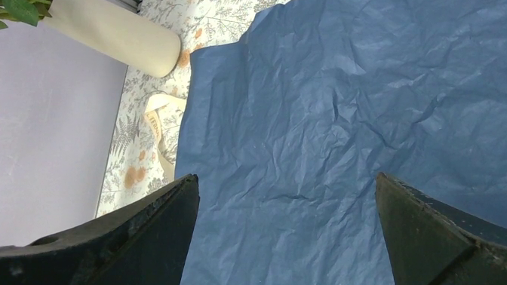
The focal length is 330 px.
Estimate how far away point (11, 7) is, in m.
0.398
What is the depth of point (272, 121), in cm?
42.4
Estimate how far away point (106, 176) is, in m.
0.729
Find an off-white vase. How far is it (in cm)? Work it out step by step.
Location: (88, 19)
Edge pixels: (102, 53), (123, 8)
Apparent size = sqrt((123 - 102)^2 + (53 - 8)^2) = 50 px
True size: about 8.5 cm
Distance from the camera = focal length * true size / apparent size = 330 * 8.5 / 50 = 56.1 cm
